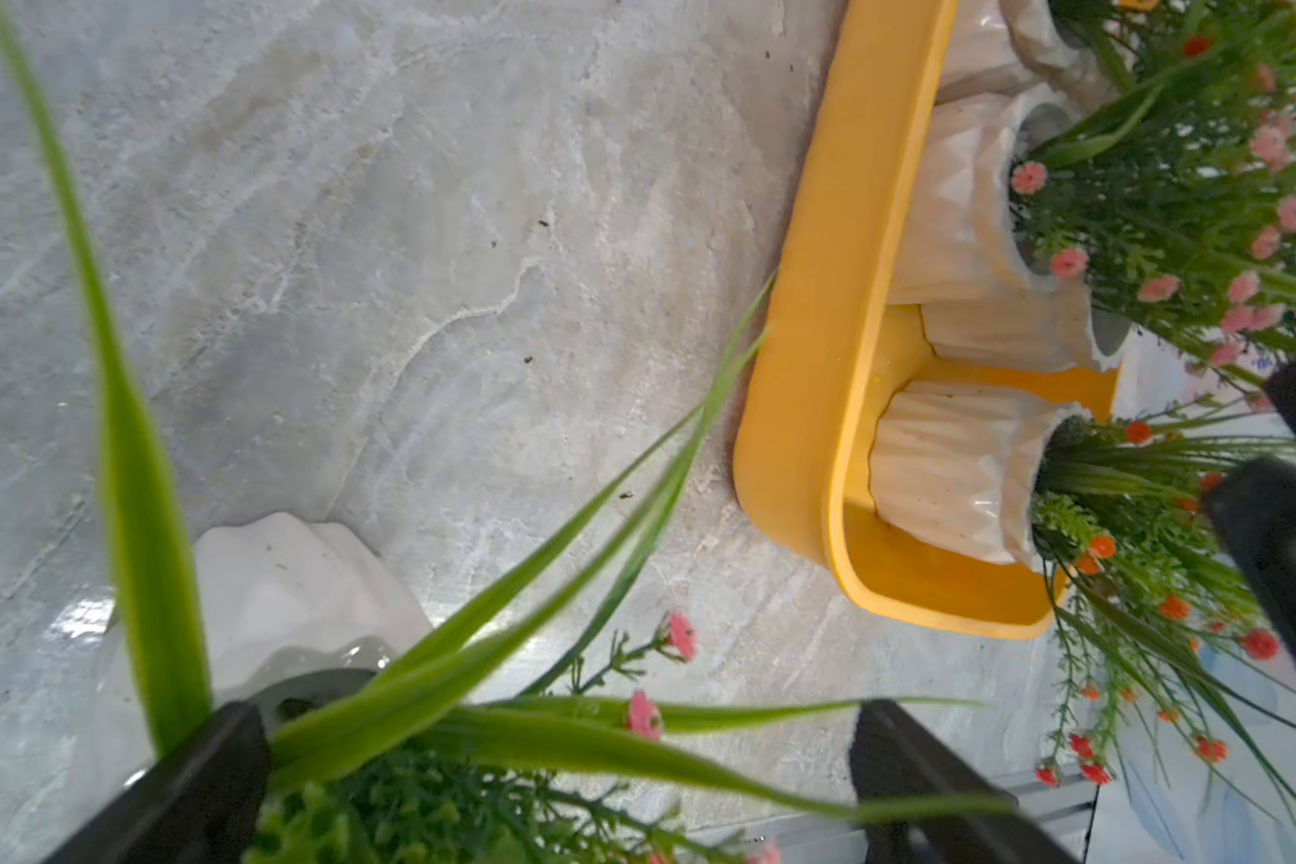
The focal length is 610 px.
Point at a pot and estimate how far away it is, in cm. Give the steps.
Pixel: (961, 442)
Endpoints: (945, 550), (992, 388)
Apparent size = √((992 − 945)² + (550 − 388)²) = 169 px
True size ≈ 8.6 cm
Depth = focal length × true size ÷ apparent size = 610 × 8.6 ÷ 169 = 31.0 cm
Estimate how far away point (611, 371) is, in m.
0.26
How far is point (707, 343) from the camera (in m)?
0.29
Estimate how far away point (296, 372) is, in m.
0.20
